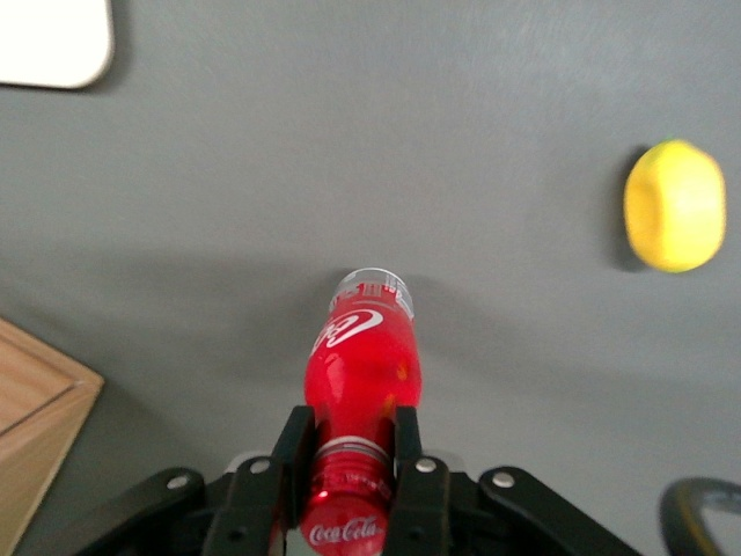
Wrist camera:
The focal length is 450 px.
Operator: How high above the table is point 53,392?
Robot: 1.5 in
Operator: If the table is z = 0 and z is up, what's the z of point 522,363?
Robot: 0.0 in
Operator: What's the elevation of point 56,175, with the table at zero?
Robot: 0.0 in
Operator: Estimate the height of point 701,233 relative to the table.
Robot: 1.9 in
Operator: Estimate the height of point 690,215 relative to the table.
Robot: 1.9 in
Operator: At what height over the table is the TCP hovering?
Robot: 7.5 in
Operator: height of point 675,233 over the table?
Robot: 1.8 in
